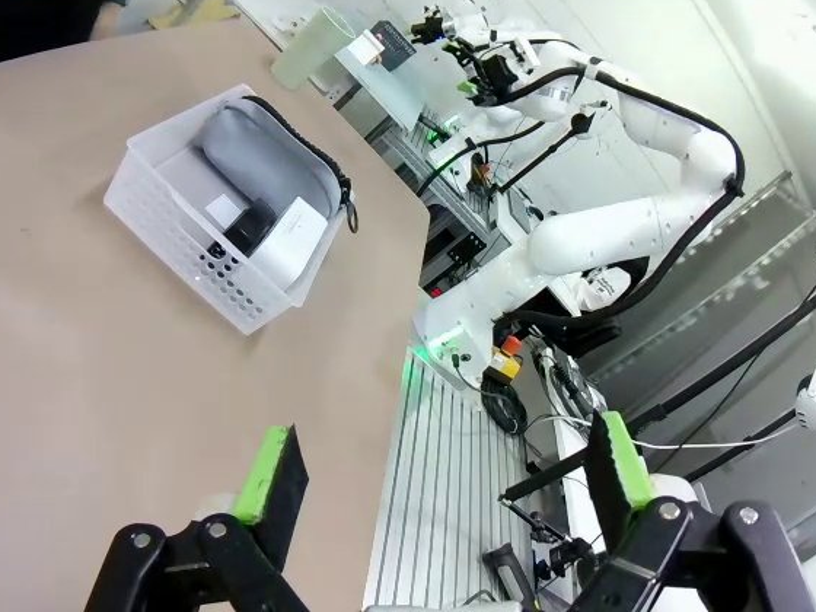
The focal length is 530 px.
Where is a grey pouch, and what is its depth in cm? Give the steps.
Location: (248, 142)
Opposite edges: (261, 198), (309, 144)
Span in the image = sqrt((309 - 261)**2 + (198 - 144)**2) = 72 px
Physical span ~ 8.8 cm
Depth = focal length * physical span / span in the image = 530 * 8.8 / 72 = 64.8 cm
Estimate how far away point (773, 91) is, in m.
2.627
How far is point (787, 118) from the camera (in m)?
2.689
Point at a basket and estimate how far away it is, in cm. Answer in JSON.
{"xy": [158, 204], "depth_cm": 42.6}
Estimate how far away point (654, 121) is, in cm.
86.3
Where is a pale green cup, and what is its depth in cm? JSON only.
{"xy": [325, 35], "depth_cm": 88.9}
